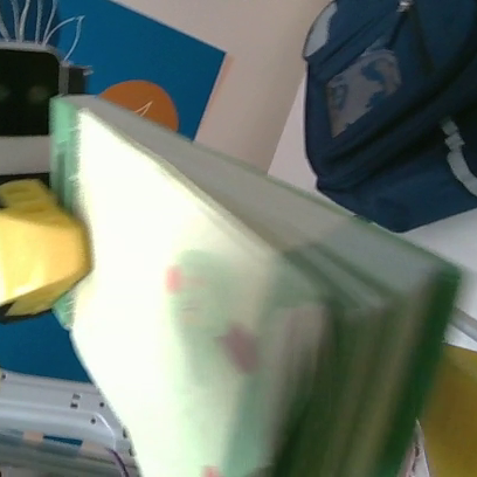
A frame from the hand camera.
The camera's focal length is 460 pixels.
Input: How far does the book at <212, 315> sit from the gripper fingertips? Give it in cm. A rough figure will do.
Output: The book at <212, 315> lies roughly 1 centimetre from the fingertips.
